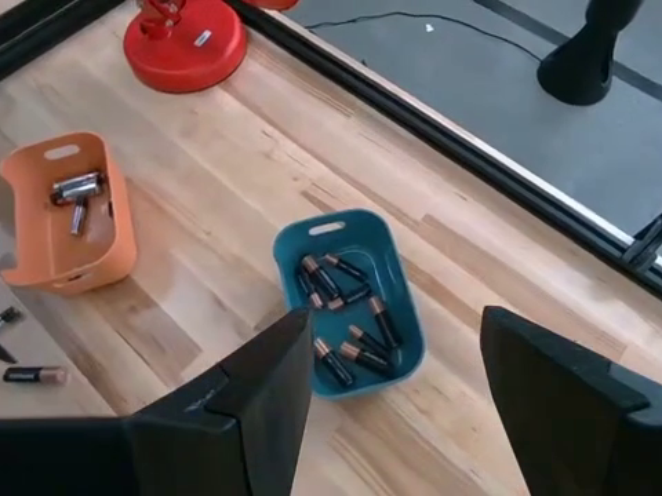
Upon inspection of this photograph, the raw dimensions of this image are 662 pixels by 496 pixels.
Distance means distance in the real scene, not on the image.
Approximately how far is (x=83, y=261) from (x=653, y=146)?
1747 millimetres

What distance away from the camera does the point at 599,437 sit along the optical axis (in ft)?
0.196

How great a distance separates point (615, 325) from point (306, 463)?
308mm

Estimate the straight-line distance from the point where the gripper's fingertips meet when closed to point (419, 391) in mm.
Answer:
310

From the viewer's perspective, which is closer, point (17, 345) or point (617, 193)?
point (17, 345)

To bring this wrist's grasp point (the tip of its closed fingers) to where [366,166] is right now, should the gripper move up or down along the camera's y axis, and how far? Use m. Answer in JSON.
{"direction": "up", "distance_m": 0.109}

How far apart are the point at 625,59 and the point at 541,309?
175.0 cm

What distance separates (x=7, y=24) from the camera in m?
0.611

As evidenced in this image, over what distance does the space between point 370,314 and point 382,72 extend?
1489mm

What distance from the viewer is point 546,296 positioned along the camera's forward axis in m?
0.419

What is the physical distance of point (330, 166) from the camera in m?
0.498

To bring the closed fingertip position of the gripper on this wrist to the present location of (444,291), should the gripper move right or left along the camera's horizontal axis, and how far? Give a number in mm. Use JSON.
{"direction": "right", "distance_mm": 93}

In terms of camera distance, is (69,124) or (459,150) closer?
(459,150)

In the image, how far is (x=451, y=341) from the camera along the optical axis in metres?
0.408

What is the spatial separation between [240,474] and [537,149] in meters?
1.661

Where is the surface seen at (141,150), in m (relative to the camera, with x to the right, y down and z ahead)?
(-0.215, -0.111, 0.525)

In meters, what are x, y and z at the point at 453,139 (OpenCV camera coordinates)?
(0.135, -0.119, 0.487)

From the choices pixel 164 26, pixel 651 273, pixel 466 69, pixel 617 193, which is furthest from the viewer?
pixel 466 69

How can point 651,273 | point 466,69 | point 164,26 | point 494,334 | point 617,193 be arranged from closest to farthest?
point 494,334 < point 651,273 < point 164,26 < point 617,193 < point 466,69

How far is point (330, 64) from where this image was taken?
546 millimetres

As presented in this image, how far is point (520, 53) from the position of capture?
1.705 meters

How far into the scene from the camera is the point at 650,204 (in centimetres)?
138.8

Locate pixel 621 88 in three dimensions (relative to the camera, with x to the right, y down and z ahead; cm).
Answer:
(108.5, -59.6, 159.8)

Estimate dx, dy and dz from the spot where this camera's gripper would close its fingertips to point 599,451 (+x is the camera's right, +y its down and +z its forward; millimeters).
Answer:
(20, 10, -48)

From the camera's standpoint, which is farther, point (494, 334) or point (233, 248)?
point (233, 248)

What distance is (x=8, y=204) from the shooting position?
1.660ft

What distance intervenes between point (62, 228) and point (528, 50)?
1787 mm
